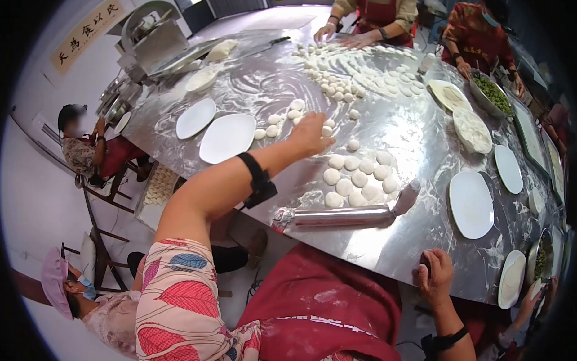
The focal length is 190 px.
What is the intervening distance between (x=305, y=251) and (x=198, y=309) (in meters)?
0.330

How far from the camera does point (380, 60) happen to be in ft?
1.953

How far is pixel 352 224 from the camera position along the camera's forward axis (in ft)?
1.222

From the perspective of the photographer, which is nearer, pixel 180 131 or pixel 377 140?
pixel 377 140

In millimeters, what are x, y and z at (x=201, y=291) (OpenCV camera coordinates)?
(-89, 112, 154)

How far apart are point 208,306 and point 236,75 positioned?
808 millimetres

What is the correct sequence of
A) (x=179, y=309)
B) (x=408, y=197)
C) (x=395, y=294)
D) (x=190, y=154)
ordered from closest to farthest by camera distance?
(x=179, y=309), (x=408, y=197), (x=395, y=294), (x=190, y=154)

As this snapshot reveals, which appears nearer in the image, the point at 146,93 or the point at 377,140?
the point at 377,140

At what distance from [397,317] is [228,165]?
485mm

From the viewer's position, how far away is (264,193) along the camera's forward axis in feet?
1.143

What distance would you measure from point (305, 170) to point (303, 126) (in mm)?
128

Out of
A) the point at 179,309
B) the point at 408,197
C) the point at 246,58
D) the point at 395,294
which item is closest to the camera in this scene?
the point at 179,309

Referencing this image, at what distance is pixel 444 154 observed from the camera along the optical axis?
1.312 ft

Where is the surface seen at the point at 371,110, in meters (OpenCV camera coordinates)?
(0.246, -0.209, 0.498)

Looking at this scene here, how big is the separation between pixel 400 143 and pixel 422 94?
0.272 m

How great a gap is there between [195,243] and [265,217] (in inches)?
9.72

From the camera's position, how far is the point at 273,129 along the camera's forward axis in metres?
0.529

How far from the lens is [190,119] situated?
0.604 meters

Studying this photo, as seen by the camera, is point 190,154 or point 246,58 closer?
point 190,154

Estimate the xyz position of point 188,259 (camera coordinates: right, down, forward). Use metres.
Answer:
(-0.106, 0.083, 0.169)

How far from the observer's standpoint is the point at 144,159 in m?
1.218

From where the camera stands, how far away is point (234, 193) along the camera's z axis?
275 mm

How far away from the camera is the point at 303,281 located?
1.293 feet
